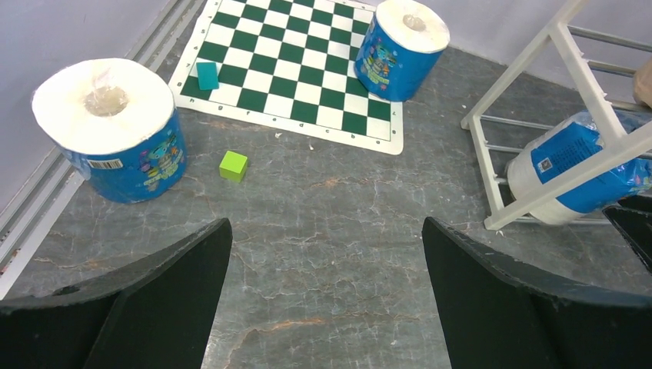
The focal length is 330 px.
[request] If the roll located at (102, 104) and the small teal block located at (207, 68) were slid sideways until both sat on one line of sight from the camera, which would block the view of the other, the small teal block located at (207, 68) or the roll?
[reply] the roll
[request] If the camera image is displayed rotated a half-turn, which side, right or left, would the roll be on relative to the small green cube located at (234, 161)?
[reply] right
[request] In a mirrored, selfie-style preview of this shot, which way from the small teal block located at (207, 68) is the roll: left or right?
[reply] right
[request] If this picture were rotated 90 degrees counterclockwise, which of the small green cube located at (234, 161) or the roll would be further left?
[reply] the roll
